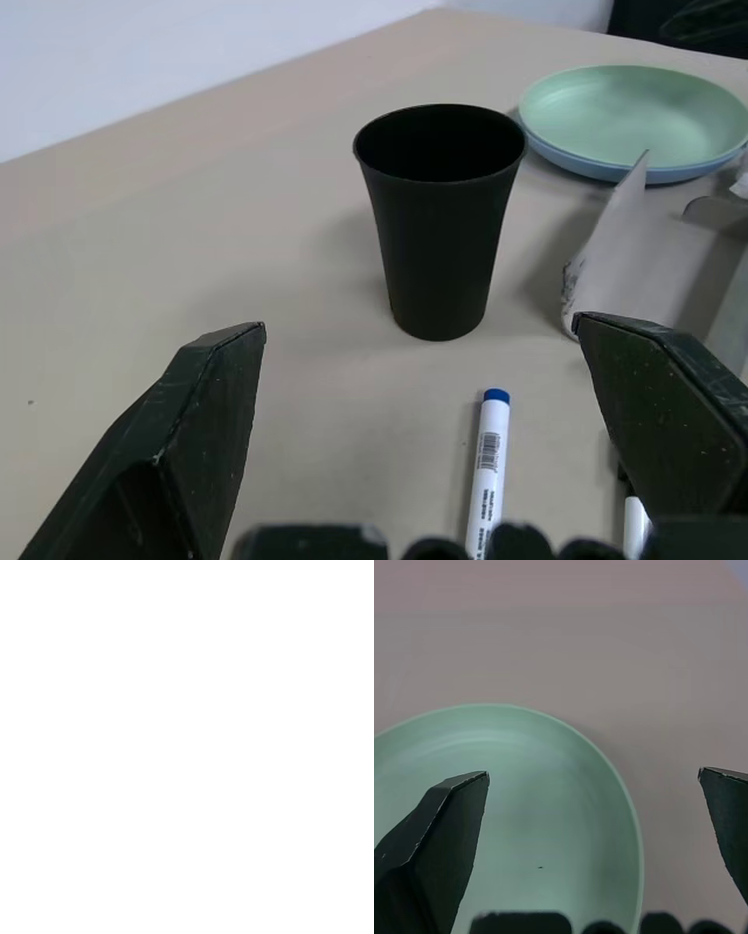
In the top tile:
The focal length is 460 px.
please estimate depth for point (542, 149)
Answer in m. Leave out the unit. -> 0.370
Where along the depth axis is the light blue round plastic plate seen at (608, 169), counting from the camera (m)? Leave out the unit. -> 0.337
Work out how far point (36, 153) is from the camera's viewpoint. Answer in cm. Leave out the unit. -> 43.8
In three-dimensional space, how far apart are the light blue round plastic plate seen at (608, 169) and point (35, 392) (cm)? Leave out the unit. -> 39.0
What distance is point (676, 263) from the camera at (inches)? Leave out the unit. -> 10.9
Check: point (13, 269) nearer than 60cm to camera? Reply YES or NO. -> YES
